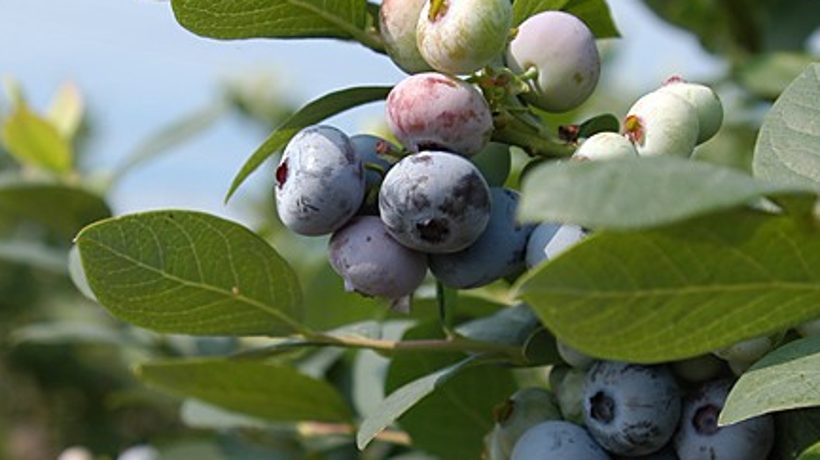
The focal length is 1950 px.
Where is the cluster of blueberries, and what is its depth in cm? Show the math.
Pixel: (457, 146)
Endpoints: (298, 233), (597, 59)
Size in pixels = sqrt((597 - 298)^2 + (233 - 59)^2) = 346 px
Actual size ≈ 5.0 cm
Depth = focal length * actual size / size in pixels = 1950 * 5.0 / 346 = 28.2 cm
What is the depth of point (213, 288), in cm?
30.3
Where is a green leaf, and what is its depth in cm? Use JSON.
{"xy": [692, 284], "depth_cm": 24.9}
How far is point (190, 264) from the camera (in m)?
0.297
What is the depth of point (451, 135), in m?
0.280
